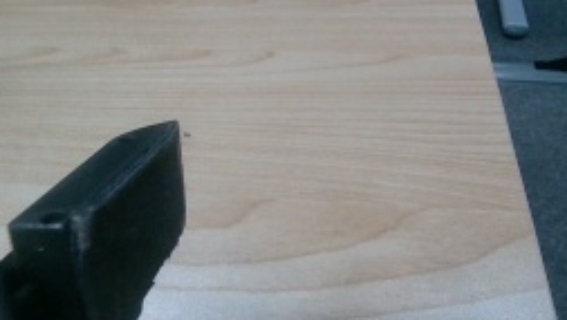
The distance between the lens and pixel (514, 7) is 1.166 m.
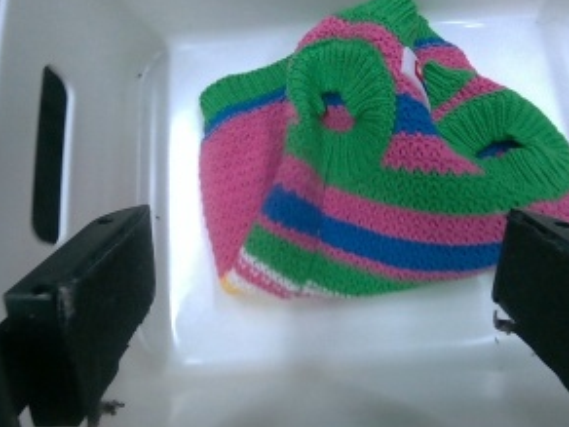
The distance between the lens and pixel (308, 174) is 0.187 m.
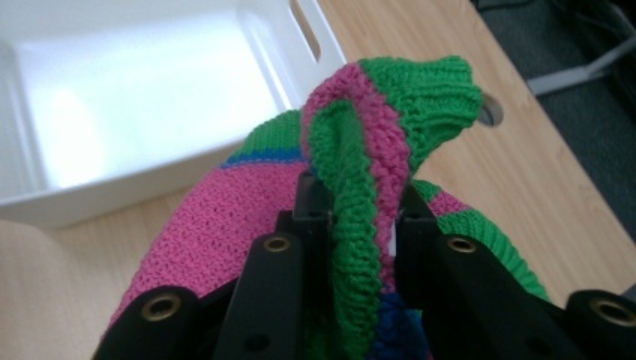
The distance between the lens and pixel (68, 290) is 0.252 m.
